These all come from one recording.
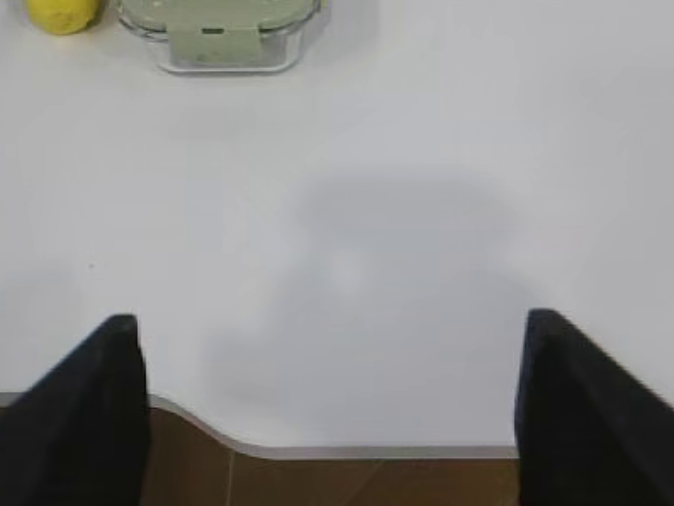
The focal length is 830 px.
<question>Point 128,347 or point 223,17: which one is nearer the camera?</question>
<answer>point 128,347</answer>
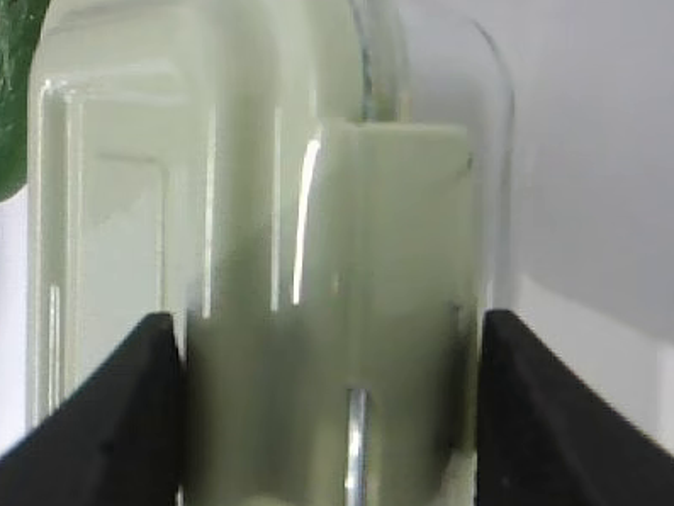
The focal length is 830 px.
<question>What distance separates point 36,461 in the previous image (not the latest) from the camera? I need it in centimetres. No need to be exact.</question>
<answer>8</answer>
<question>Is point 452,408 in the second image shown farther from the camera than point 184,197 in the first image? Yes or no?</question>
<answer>no</answer>
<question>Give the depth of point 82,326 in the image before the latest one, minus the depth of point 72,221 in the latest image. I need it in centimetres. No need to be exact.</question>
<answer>23</answer>
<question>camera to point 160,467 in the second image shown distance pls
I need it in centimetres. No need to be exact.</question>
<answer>11</answer>
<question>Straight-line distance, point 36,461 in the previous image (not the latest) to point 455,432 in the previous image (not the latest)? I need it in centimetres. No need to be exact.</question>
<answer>28</answer>
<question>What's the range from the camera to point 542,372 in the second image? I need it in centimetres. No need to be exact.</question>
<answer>10</answer>
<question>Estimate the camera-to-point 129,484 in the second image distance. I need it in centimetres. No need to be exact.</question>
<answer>9</answer>
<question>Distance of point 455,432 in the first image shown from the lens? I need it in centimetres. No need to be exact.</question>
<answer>35</answer>
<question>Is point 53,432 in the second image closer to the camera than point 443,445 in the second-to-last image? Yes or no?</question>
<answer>yes</answer>
